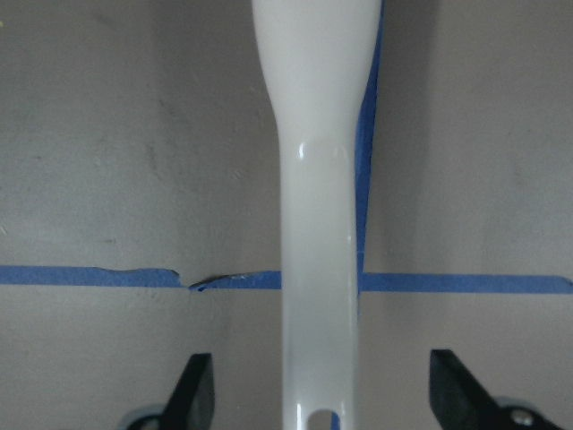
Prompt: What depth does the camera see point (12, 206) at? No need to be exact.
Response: approx. 19 cm

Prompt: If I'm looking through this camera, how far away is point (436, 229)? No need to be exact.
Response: approx. 19 cm

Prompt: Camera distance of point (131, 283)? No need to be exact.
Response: approx. 20 cm

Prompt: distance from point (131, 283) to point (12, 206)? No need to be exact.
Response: approx. 6 cm

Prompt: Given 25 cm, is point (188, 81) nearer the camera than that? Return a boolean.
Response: true

